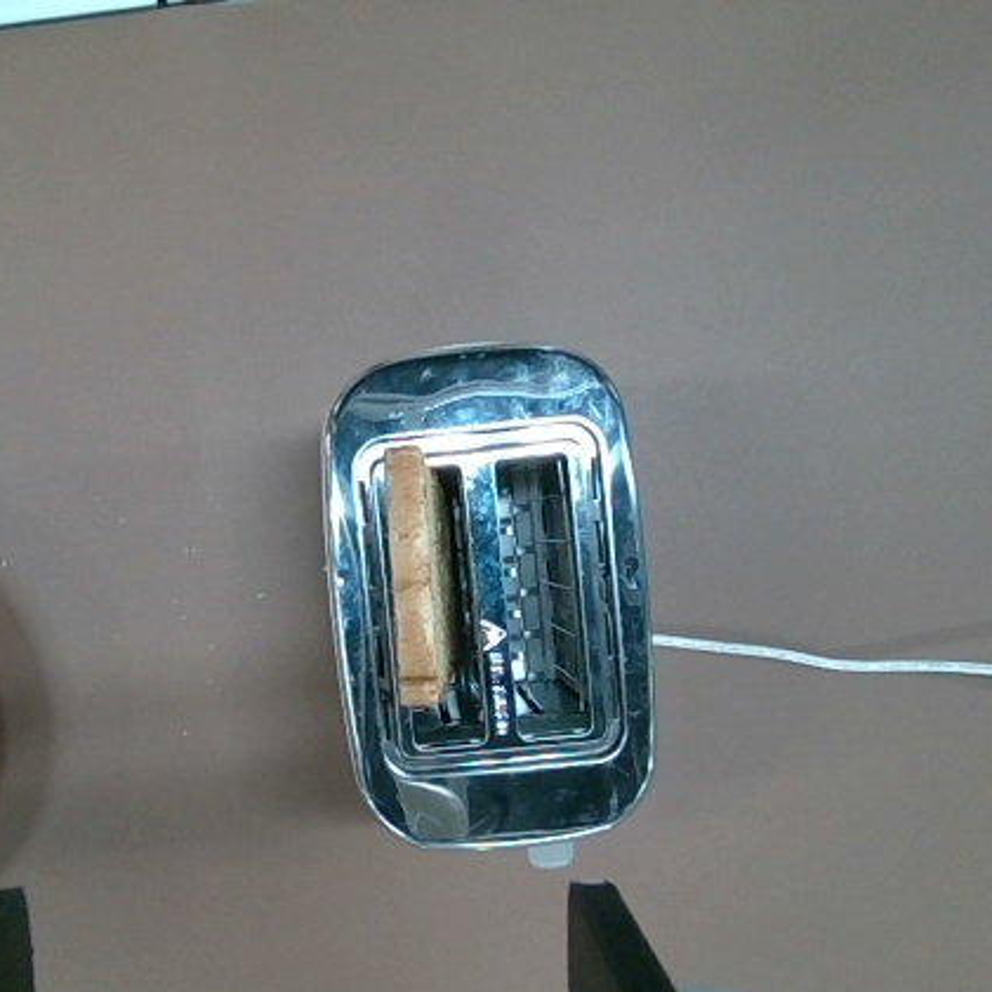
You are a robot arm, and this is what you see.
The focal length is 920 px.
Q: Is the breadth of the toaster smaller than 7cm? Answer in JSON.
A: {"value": false}
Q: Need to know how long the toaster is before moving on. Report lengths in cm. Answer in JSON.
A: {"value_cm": 24.6}
